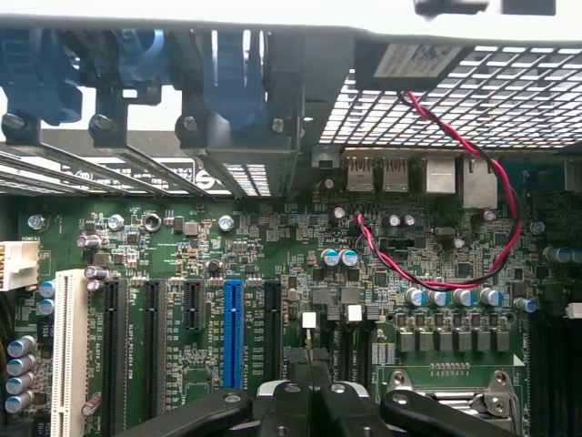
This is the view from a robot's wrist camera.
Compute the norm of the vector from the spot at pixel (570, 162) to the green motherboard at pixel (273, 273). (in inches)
6.3 in.
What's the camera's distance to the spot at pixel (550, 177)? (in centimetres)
18.7 cm.
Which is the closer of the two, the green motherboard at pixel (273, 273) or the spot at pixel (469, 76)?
The spot at pixel (469, 76).
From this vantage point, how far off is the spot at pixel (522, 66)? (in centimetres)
8.5 cm.
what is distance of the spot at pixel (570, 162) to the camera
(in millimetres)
176 mm.
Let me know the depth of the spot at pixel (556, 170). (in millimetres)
183 mm.
